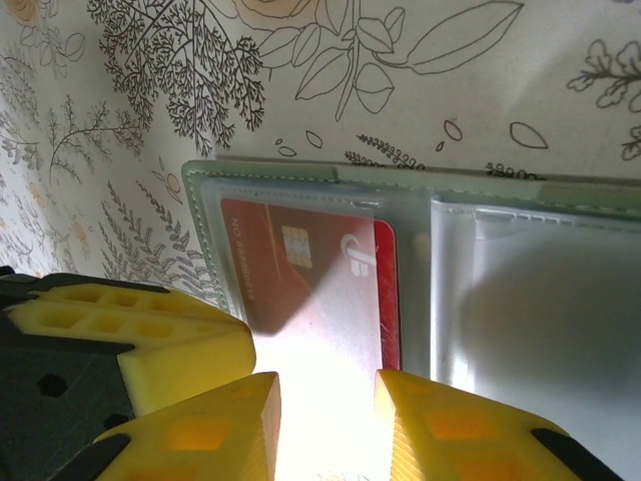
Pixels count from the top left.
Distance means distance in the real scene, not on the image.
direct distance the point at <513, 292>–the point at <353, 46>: 6 centimeters.
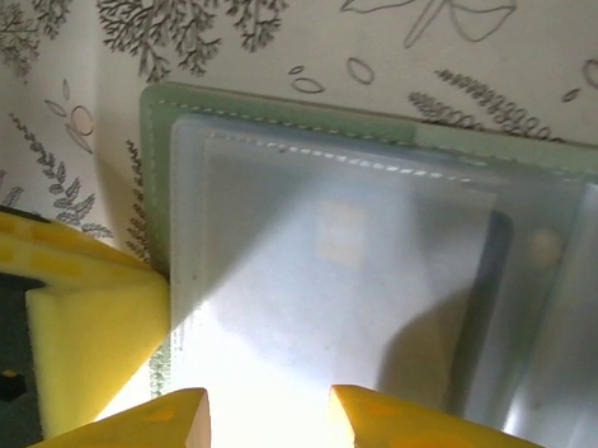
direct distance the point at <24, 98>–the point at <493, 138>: 11 centimeters.
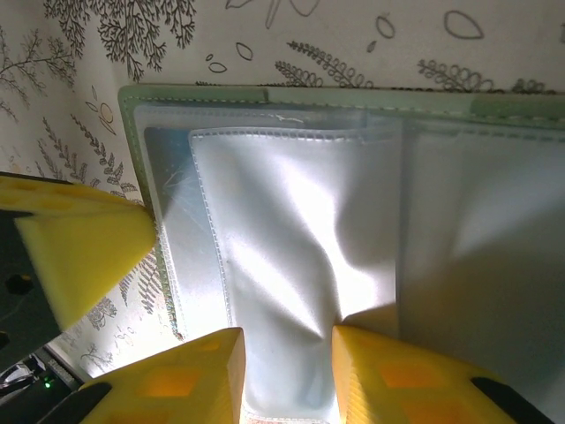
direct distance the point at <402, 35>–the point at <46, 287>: 11 centimeters.
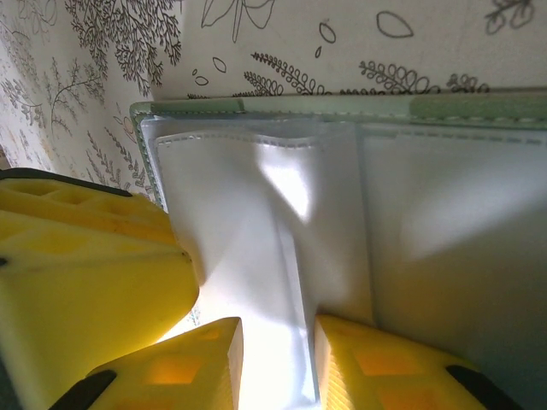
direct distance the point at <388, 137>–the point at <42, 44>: 20 centimeters.
